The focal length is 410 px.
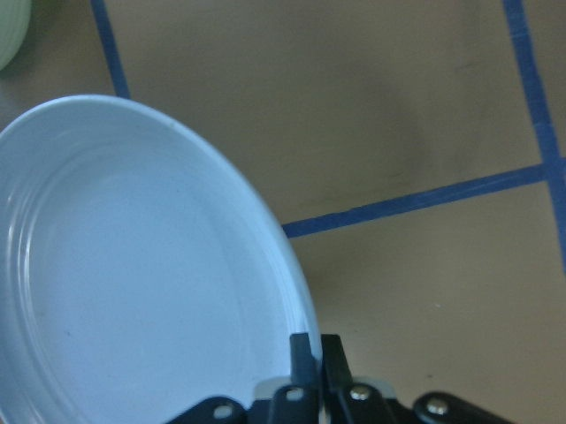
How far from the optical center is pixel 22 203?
185 millimetres

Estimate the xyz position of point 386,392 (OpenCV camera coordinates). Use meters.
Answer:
(0.030, 0.055, 0.122)

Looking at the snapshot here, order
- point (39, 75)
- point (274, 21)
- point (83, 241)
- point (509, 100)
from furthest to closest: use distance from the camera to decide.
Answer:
1. point (39, 75)
2. point (274, 21)
3. point (509, 100)
4. point (83, 241)

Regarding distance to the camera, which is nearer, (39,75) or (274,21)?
(274,21)

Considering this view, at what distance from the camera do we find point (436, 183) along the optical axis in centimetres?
24.3

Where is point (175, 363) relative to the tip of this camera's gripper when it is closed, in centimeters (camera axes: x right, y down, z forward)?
(-5.9, 0.6, 1.6)

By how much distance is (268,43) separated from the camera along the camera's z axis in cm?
25.4

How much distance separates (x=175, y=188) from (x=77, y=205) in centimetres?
5.5

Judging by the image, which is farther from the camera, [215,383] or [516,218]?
[516,218]

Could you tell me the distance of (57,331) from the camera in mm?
197

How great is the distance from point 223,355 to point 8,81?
263 mm

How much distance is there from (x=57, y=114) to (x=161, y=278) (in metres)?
0.08

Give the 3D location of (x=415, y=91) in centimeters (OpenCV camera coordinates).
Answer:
(7.5, -6.9, 24.0)

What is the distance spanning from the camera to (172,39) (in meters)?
0.27

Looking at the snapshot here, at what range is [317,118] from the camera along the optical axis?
0.25 m

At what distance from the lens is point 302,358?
0.14m

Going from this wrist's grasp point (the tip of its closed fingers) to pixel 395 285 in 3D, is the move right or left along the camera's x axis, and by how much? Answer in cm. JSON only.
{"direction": "right", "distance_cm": 5.6}

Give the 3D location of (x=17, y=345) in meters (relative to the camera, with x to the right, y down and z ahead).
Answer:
(-0.135, 0.068, 0.202)

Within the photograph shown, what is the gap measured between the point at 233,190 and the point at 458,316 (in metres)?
0.18

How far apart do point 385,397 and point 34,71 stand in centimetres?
30.8

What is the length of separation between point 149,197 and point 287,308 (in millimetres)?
73

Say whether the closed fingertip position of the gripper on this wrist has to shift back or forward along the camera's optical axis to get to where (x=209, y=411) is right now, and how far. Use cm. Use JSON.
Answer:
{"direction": "back", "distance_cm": 5.5}

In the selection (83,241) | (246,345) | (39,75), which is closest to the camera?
(246,345)

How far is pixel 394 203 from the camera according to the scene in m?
0.25

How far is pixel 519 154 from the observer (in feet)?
0.76

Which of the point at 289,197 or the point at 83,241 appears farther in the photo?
the point at 289,197

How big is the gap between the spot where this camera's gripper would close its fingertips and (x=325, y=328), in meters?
0.11
